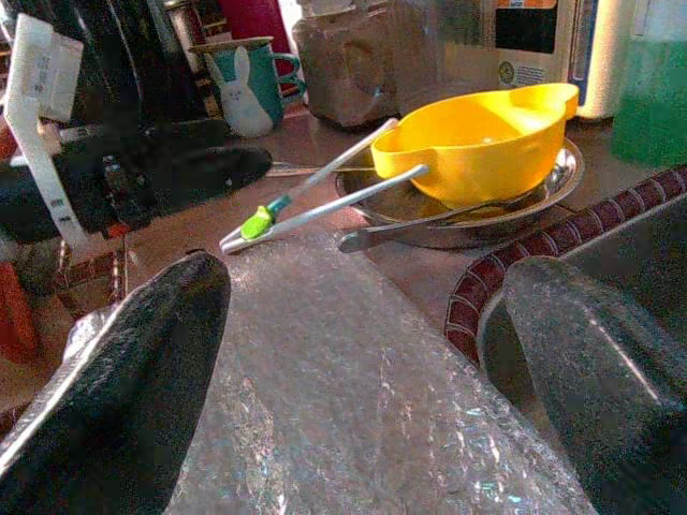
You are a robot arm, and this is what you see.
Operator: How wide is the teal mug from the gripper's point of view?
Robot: 10.5 cm
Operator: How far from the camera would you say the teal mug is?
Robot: 48.5 cm
